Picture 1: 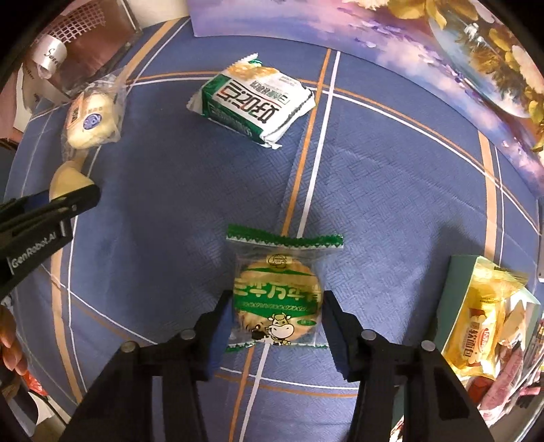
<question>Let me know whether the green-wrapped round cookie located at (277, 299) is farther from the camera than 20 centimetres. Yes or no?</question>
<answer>No.</answer>
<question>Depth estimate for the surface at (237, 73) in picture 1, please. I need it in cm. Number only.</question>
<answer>11</answer>
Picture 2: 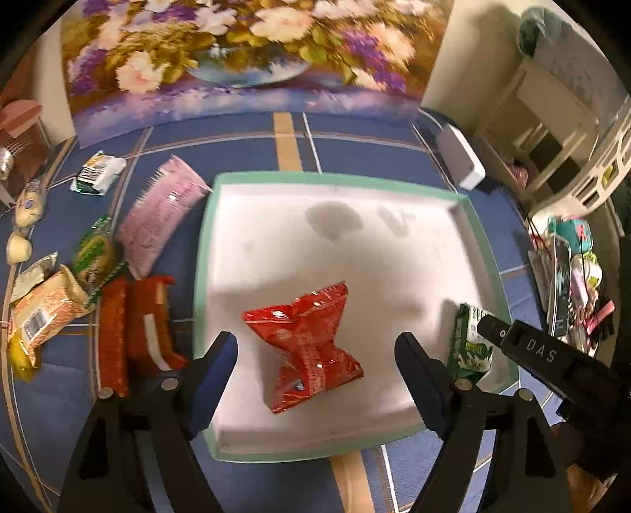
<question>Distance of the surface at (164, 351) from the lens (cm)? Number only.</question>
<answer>14</answer>
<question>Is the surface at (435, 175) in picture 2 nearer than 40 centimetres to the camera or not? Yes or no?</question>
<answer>Yes.</answer>
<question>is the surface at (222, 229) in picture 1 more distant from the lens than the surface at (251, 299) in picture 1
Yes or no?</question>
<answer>Yes.</answer>
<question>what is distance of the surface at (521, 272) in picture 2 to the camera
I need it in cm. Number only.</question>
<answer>27</answer>
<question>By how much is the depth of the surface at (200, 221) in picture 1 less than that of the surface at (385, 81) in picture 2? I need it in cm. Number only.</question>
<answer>15</answer>
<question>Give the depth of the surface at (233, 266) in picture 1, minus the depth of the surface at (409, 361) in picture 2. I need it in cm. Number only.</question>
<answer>4</answer>
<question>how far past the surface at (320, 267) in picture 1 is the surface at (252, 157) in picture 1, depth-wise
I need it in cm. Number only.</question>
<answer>2</answer>
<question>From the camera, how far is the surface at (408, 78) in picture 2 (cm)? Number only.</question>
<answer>27</answer>
